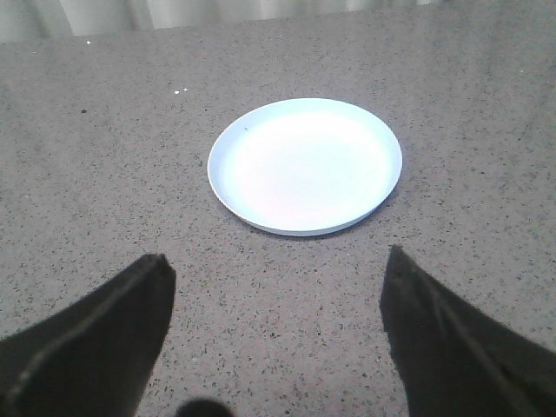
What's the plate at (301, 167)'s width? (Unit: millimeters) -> 181 mm.
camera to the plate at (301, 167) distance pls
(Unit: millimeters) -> 425 mm.
